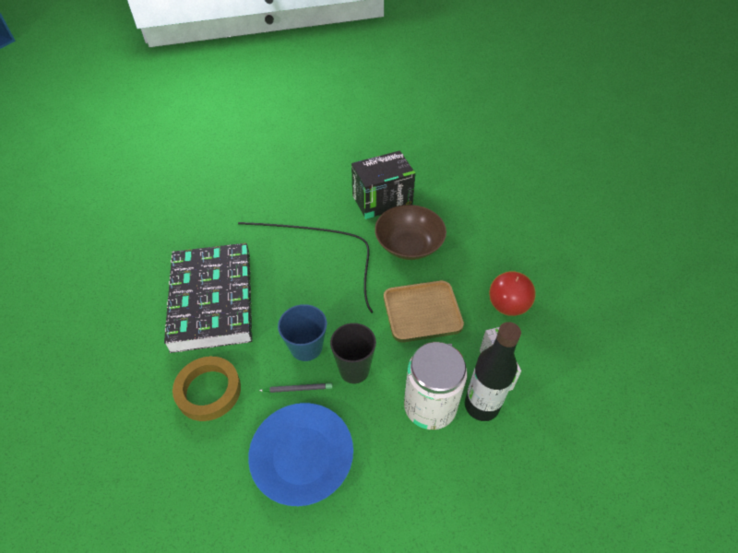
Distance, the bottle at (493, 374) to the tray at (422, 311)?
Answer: around 0.270 metres
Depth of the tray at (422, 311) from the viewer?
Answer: around 1.032 metres
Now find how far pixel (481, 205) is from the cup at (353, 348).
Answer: around 0.479 metres
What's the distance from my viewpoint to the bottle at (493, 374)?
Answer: around 0.785 metres
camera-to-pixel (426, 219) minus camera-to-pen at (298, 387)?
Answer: around 0.225 metres
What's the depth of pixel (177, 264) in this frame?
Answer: around 1.066 metres
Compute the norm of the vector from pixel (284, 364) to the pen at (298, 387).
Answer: around 0.059 metres
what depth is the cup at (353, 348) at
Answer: around 0.951 metres
